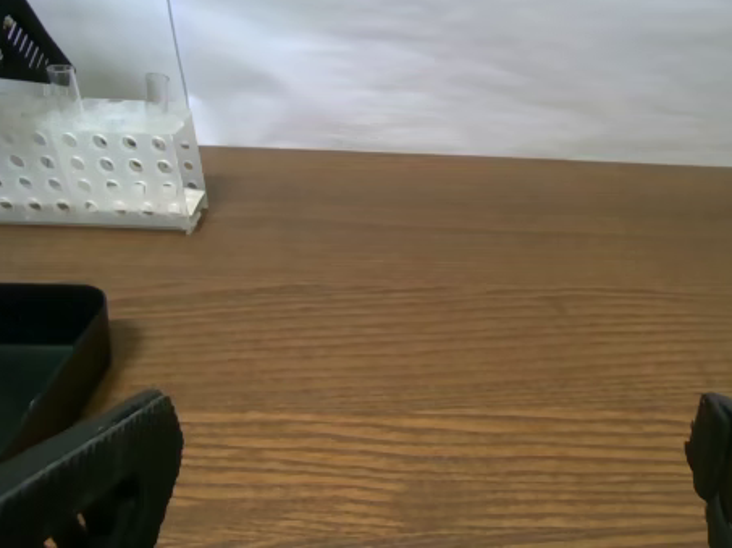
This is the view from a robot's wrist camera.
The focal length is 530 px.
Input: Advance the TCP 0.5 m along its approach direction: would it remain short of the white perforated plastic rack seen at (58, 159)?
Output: no
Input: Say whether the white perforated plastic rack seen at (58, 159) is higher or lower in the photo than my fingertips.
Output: higher
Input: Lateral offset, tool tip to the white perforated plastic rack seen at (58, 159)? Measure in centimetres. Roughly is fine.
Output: left 31 cm
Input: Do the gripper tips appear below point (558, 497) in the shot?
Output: no
